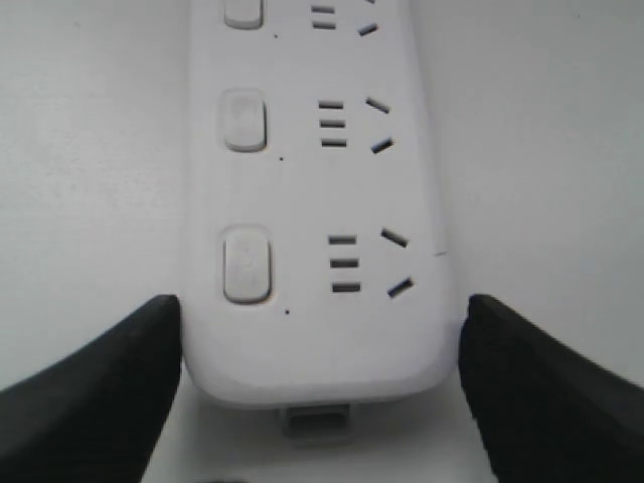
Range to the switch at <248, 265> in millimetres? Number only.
124
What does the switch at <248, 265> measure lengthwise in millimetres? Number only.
19
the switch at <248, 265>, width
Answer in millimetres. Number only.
12
